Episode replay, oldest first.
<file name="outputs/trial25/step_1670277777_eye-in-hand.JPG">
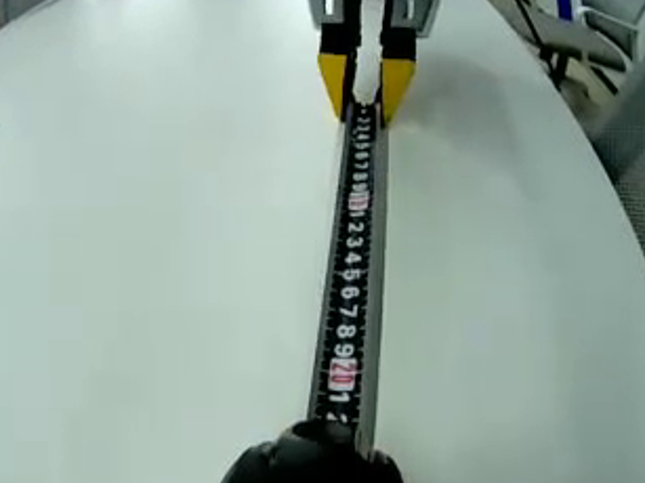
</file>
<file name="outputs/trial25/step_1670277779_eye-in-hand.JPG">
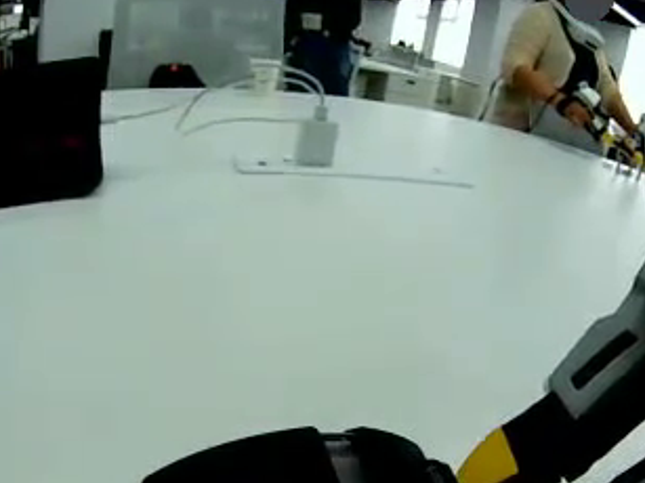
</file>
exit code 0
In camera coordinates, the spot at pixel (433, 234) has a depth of forty centimetres.
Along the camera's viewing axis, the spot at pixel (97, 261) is twenty-seven centimetres out.
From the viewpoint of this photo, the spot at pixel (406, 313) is twenty-eight centimetres away.
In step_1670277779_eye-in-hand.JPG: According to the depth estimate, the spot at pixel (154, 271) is twenty-seven centimetres from the camera.
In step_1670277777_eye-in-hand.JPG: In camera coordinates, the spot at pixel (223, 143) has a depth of thirty-one centimetres.
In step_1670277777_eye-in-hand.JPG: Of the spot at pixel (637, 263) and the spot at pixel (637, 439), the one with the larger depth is the spot at pixel (637, 263).
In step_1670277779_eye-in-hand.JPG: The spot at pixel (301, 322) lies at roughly twenty-five centimetres from the camera.
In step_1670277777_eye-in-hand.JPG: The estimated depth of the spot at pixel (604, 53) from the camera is one hundred forty-four centimetres.
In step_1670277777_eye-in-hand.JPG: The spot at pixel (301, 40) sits forty-five centimetres from the camera.
